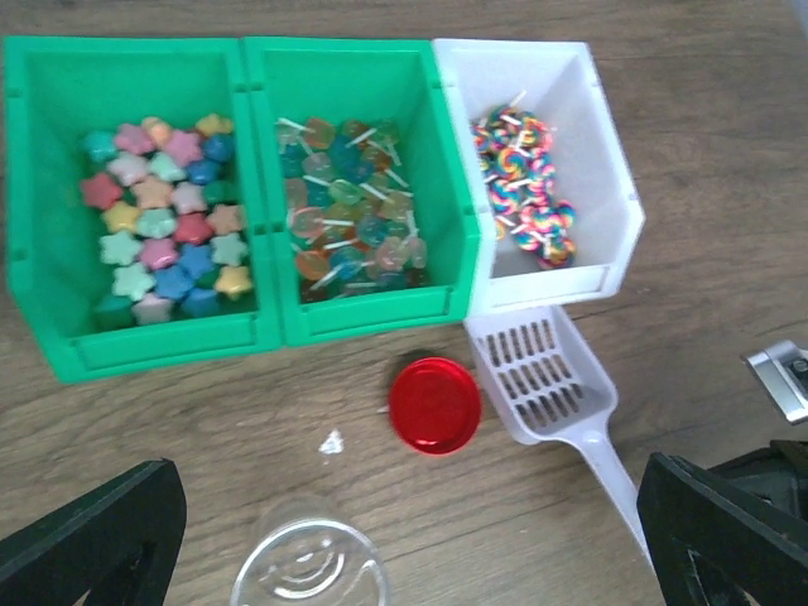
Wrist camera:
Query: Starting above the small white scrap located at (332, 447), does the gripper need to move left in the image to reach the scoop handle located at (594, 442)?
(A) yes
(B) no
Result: B
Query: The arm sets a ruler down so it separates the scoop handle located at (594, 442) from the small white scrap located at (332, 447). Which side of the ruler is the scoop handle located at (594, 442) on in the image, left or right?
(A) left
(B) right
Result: B
